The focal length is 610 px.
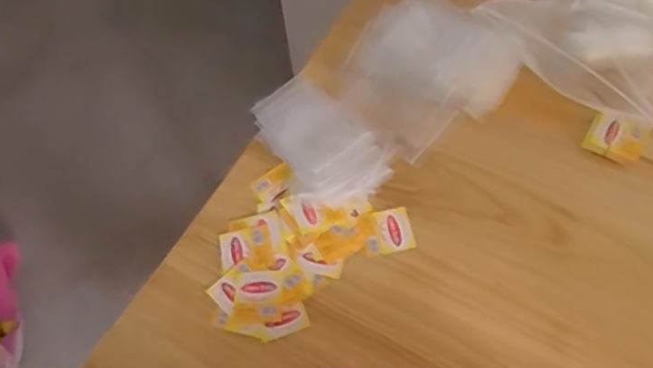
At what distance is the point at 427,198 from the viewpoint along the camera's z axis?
52.3cm

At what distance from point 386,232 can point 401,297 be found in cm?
5.8

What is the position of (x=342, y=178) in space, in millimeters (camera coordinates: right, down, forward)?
(14, -5, 533)

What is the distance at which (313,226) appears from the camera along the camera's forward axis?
0.519 metres

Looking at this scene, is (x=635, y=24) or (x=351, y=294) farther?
(x=635, y=24)

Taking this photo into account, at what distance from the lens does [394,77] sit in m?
0.571

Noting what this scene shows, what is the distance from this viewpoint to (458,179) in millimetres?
529

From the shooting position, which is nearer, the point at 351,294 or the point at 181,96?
the point at 351,294

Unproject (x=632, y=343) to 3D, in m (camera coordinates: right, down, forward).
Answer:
(0.237, 0.124, 0.452)

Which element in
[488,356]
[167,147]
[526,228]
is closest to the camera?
[488,356]

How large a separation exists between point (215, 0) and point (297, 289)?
1118mm

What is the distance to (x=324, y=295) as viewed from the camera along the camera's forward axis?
0.492 meters

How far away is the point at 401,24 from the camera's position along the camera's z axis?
0.589 meters

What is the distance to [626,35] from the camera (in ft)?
1.773

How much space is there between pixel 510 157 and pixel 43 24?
1.242 m

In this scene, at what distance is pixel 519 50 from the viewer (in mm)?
550

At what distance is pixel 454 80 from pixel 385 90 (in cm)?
6.4

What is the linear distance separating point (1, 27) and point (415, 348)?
1.328m

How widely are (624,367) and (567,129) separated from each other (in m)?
0.216

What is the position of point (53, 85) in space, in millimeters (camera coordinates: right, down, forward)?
(-613, -221, 1422)

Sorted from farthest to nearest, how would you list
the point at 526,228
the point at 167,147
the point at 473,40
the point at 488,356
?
the point at 167,147
the point at 473,40
the point at 526,228
the point at 488,356

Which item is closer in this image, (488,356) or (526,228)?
(488,356)

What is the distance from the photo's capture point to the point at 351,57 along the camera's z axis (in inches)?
23.24
